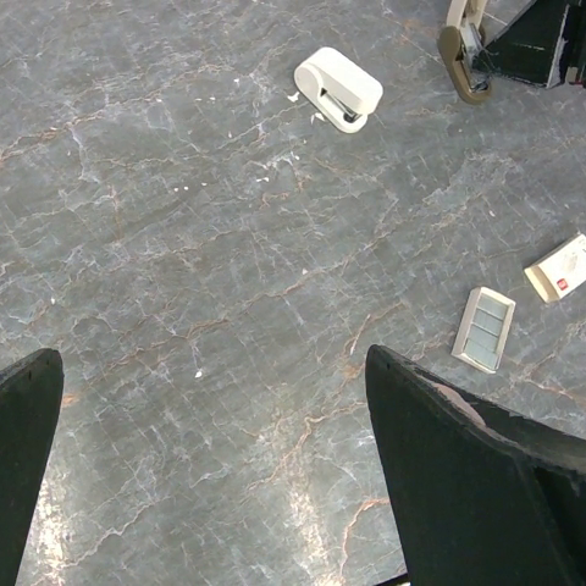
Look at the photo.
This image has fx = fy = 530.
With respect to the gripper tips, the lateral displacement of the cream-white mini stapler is 9.1 centimetres to the right.
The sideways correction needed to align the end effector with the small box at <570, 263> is 27.3 centimetres to the right.
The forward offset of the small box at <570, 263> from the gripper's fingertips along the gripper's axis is 19.1 centimetres.
